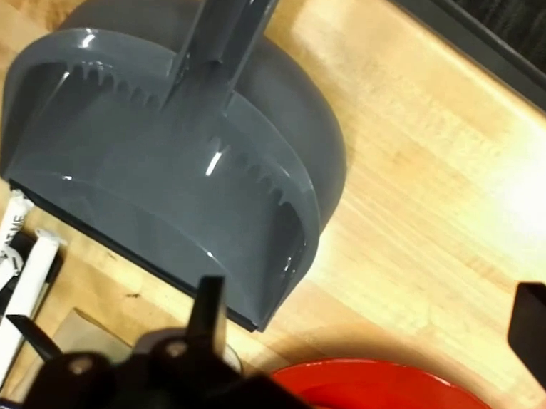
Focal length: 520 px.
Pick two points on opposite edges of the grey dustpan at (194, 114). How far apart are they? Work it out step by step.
Actual size: about 17.6 cm
Opposite edges: (53, 31), (338, 199)
Size in pixels = sqrt((338 - 53)^2 + (199 - 31)^2) = 331 px
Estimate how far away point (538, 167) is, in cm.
32.2
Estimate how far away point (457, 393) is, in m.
0.383
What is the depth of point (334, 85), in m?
0.323
